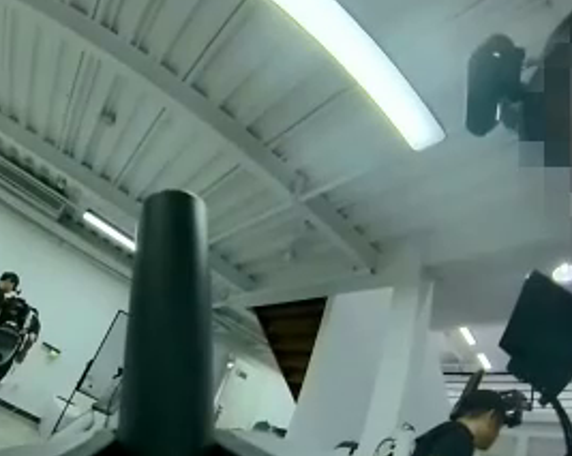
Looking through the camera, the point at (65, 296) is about 360.7 cm away.
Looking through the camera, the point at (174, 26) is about 169.7 cm away.
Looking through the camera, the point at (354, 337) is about 287.1 cm away.
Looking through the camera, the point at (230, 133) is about 213.3 cm away.
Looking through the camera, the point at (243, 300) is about 399.5 cm away.
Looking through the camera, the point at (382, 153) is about 216.0 cm away.
